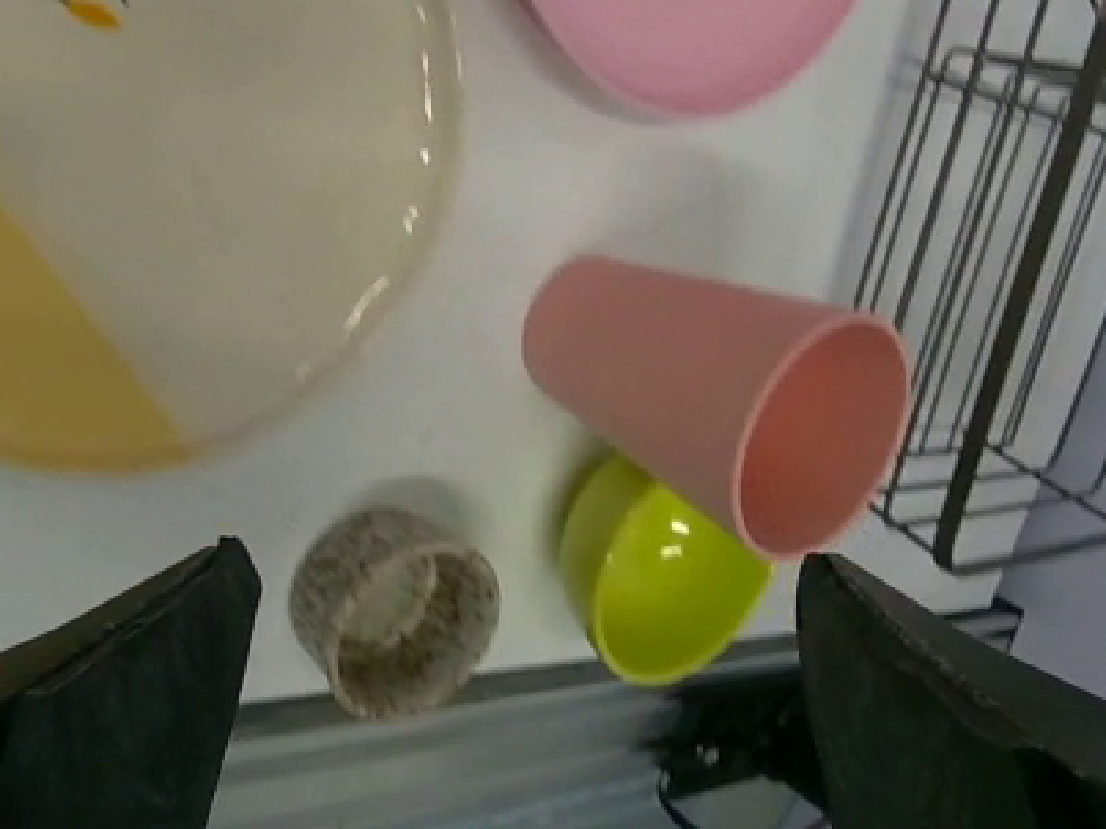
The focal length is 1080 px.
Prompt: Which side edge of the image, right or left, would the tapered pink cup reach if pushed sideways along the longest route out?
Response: Left

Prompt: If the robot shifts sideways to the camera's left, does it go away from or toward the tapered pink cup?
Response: Away from

